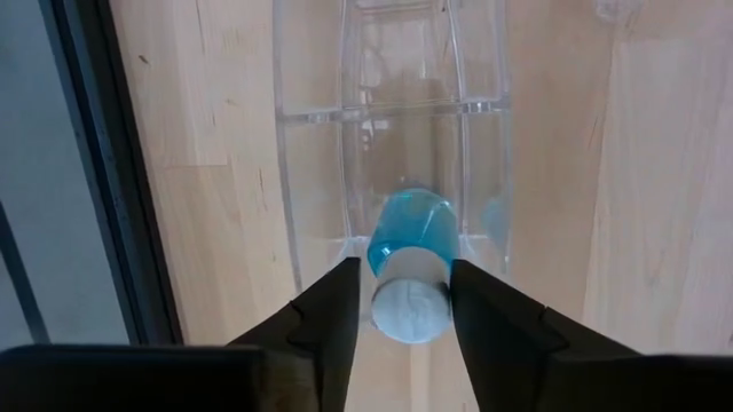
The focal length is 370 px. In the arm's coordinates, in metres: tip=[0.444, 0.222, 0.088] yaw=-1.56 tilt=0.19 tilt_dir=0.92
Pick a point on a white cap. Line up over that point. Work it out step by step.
White cap: pixel (410, 302)
Where the gripper would land: (404, 274)
Gap right in the picture ≈ 0.003 m
Gap up in the picture ≈ -0.002 m
Picture right, in the arm's axes = (cos(yaw), sin(yaw)) = (cos(-1.56), sin(-1.56)) = (0.011, -1.000)
Picture up, in the arm's axes = (-sin(yaw), cos(yaw)) = (1.000, 0.011)
Move = gap right × picture right + gap up × picture up = 0.003 × (0.011, -1.000) + (-0.002) × (1.000, 0.011) = (-0.002, -0.003) m
Target = tip + move = (0.444, 0.222) + (-0.002, -0.003) = (0.442, 0.219) m
Distance to move = √((-0.002)² + (-0.003)²) = 0.004 m
Lined up before moving (within 0.02 m)? 0.004 < 0.02, so yes
